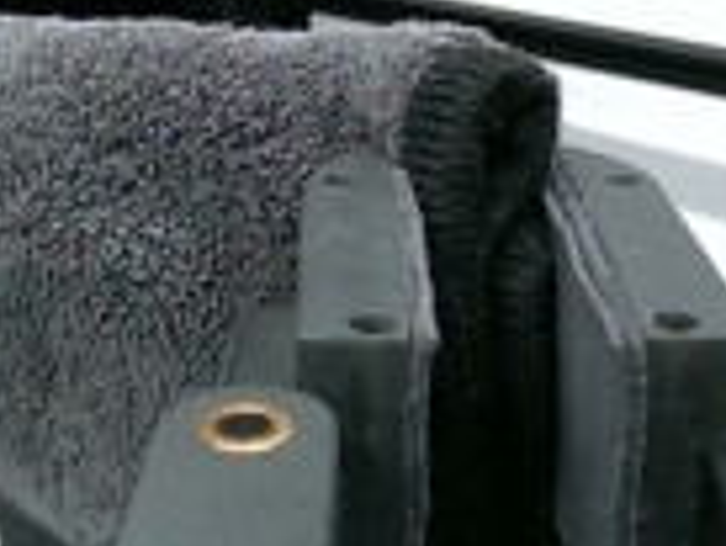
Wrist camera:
[request] What's the distance from my viewpoint to point (x=442, y=7)? Give it in inches. Roughly is fine.
[reply] It's 50 in away.
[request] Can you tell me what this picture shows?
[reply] A fluffy grey cloth with a dark edge is seen up close between the grey jaws of a gripper.
[request] Compared to point (x=606, y=479), how much farther from the lens is point (x=500, y=34)? Give it in inches. Roughly is fine.
[reply] My estimate is 44 in.
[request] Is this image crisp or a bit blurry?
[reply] A bit blurry
[request] I'm checking: the towel at (x=98, y=235) further than 10 in from the camera? True or false?
[reply] False
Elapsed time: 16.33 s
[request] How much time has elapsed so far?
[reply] The elapsed time is 16.33 s.
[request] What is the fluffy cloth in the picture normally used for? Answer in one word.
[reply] Drying
